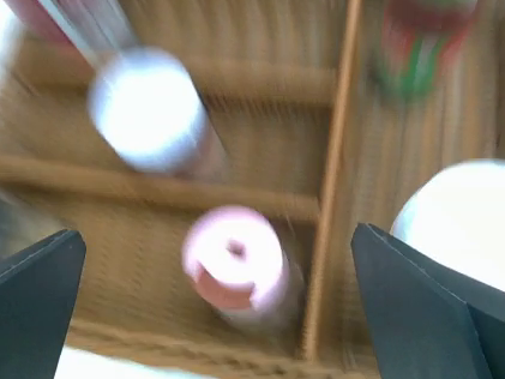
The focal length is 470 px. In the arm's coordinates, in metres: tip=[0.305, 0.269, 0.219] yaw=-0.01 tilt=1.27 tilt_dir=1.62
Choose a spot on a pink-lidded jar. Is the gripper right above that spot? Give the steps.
Pink-lidded jar: pixel (236, 263)
Where the gripper would land: (254, 279)
Offset right in the image ~ -0.008 m
Offset up in the image ~ 0.008 m
Image right, in the arm's axes = (cos(yaw), sin(yaw)) = (cos(-0.01), sin(-0.01)) = (1.000, -0.010)
Image up, in the arm's axes = (-sin(yaw), cos(yaw)) = (0.010, 1.000)
Move = offset right * image right + offset up * image up = -0.008 * (1.000, -0.010) + 0.008 * (0.010, 1.000) = (-0.008, 0.008) m
New position = tip + move = (0.305, 0.269) + (-0.008, 0.008) = (0.297, 0.277) m
Distance to move = sqrt((-0.008)**2 + 0.008**2) = 0.011 m
Lined up (within 0.02 m)? 0.011 < 0.02, so yes
